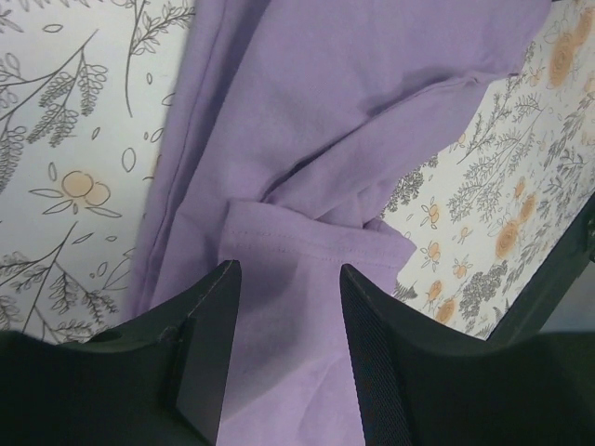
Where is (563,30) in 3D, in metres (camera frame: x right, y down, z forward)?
(0.236, -0.169, 0.311)

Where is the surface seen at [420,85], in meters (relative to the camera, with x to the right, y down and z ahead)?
(0.073, -0.079, 0.202)

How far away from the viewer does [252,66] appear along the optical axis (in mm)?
150

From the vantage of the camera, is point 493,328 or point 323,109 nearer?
point 323,109

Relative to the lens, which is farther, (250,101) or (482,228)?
(482,228)

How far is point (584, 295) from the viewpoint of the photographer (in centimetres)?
60.6

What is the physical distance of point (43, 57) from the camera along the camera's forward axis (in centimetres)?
12.3

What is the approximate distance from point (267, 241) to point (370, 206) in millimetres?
79

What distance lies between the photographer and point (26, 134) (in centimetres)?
12.7

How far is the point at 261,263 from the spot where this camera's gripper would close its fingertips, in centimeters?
2.2

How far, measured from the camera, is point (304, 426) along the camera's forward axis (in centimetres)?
22.4

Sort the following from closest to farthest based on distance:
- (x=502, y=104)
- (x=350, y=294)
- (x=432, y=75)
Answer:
(x=350, y=294) → (x=432, y=75) → (x=502, y=104)

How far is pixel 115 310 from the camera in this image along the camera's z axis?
0.16 metres

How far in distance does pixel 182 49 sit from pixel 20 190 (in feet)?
0.27

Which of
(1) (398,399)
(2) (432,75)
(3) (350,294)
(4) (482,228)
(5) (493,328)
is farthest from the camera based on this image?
(5) (493,328)

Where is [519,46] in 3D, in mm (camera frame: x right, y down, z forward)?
(156, -122, 245)

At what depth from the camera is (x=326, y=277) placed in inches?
7.45

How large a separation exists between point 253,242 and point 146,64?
8.4 cm

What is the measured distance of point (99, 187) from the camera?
146mm

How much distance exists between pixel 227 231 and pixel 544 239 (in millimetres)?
429

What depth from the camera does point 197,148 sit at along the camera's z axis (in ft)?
0.53

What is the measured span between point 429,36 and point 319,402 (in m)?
0.22

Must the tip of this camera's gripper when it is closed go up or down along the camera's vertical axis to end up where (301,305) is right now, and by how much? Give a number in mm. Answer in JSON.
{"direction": "down", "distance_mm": 22}

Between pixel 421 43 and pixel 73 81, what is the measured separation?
16.9 cm

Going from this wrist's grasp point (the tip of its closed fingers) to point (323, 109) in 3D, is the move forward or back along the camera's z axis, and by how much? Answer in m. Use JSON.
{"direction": "forward", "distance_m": 0.019}

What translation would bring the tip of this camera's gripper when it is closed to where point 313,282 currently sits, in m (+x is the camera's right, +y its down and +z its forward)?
(0.013, 0.011, 0.035)

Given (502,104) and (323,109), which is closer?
(323,109)
